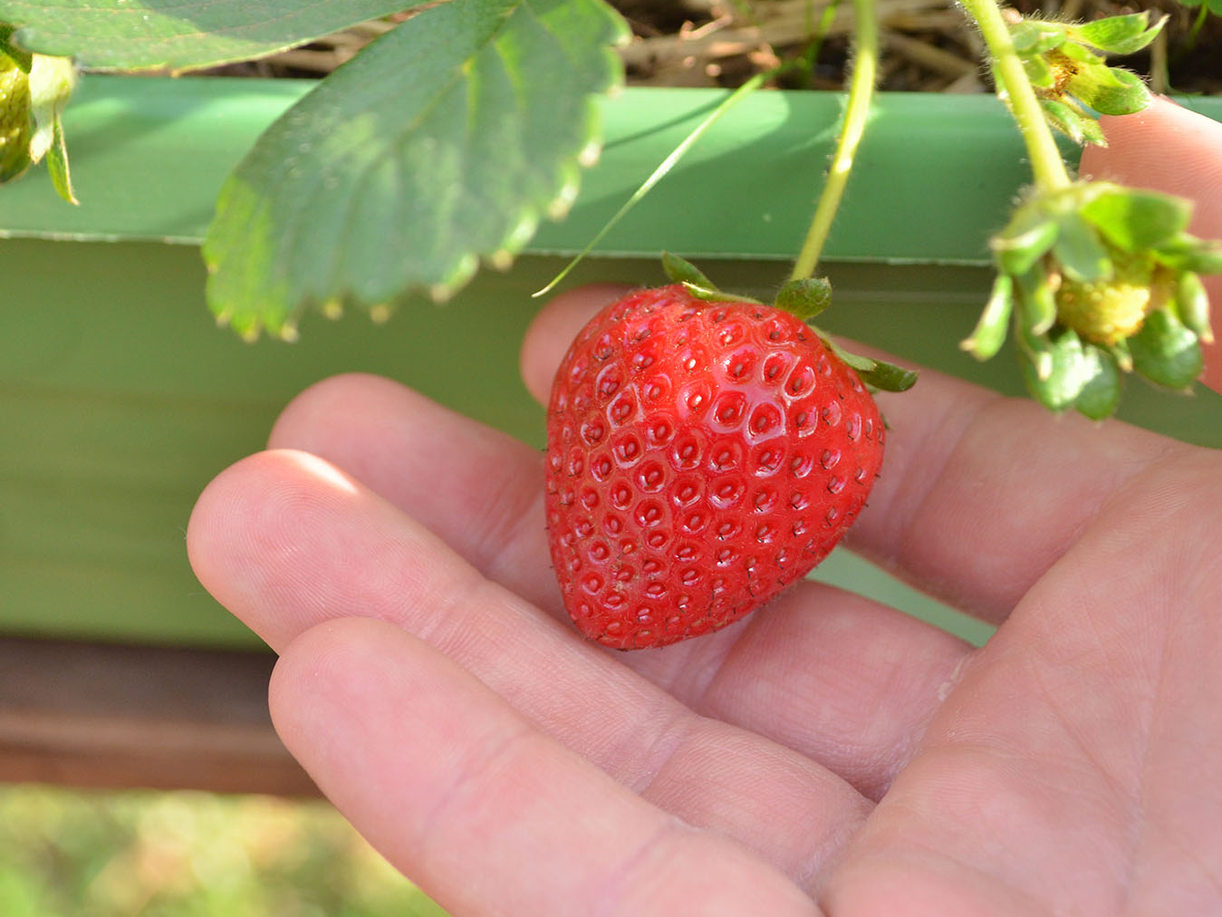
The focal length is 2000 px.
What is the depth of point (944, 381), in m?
0.246
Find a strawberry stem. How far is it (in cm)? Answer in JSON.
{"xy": [851, 119], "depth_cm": 21.0}
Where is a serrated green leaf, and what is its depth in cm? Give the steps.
Location: (418, 155)
Edges: (210, 301), (617, 16)
Size in pixels = sqrt((617 - 210)**2 + (301 - 16)**2) = 497 px
Real size ~ 4.5 cm
Depth = focal length * real size / size in pixels = 2000 * 4.5 / 497 = 18.1 cm
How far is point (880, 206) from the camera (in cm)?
21.8
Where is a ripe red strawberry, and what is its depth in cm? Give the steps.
Location: (698, 461)
Edges: (584, 632), (796, 319)
Size in pixels = sqrt((796 - 584)**2 + (632 - 319)**2) = 378 px
Real size ~ 4.1 cm
Depth = focal length * real size / size in pixels = 2000 * 4.1 / 378 = 21.7 cm
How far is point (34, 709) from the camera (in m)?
0.301
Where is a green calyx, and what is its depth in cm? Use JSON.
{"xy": [1099, 293], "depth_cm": 18.3}
